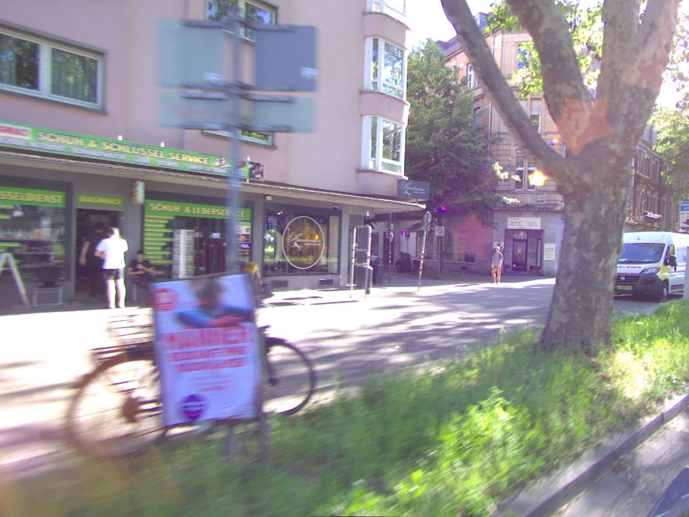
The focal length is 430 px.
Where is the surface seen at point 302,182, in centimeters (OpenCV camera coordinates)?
(-135, -241, 1415)

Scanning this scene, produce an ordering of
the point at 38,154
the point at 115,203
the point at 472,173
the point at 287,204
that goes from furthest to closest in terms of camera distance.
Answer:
the point at 472,173
the point at 287,204
the point at 115,203
the point at 38,154

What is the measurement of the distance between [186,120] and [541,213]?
1079 inches

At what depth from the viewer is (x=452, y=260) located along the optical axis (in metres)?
31.0

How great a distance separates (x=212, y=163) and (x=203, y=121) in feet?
30.7

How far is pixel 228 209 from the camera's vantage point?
41.5 feet

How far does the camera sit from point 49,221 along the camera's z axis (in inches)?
392

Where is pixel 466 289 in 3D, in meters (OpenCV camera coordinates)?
(4.81, 1.17, 16.69)

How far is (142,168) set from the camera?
10202 millimetres

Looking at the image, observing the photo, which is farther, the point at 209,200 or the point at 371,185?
the point at 371,185

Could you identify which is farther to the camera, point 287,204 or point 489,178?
point 489,178

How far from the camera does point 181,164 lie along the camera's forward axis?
1105cm

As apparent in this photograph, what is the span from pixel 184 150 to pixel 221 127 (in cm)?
918

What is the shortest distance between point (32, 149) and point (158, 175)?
247 centimetres

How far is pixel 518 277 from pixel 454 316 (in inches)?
634

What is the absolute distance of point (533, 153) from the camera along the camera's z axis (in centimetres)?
465

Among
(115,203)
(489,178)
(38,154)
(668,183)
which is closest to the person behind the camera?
(38,154)

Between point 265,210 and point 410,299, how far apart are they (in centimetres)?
519

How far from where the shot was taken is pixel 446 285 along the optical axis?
60.4 ft

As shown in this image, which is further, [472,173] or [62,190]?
[472,173]

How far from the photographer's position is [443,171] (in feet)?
95.4

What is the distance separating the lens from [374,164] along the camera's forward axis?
15611 mm

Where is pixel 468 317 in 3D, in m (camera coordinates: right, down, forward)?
(2.96, 1.36, 10.12)
